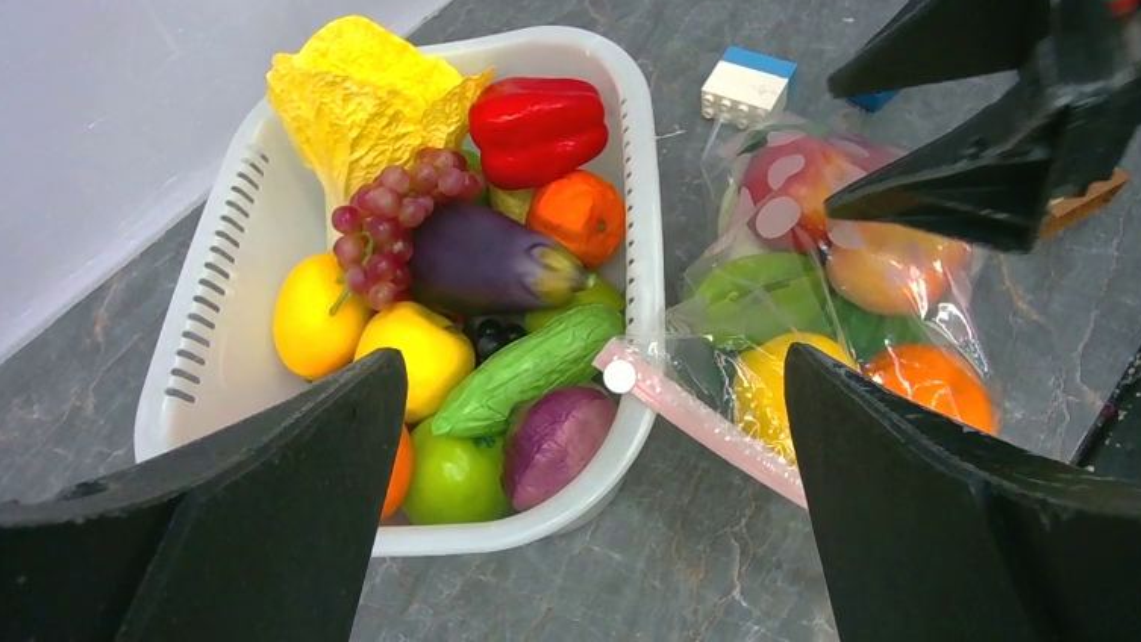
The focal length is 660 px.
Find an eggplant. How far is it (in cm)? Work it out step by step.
Location: (490, 267)
Edge pixels: (413, 251), (590, 278)
Apparent size = sqrt((590 - 413)**2 + (278 - 251)**2) = 179 px
Physical size ~ 11.6 cm
Distance = focal length * physical size / apparent size = 660 * 11.6 / 179 = 42.8 cm
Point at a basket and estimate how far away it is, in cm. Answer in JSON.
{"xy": [218, 377], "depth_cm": 39.3}
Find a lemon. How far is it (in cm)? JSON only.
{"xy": [315, 335], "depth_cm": 42.1}
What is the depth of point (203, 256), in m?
0.403
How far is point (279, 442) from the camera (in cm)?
9.2
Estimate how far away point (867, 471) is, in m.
0.103
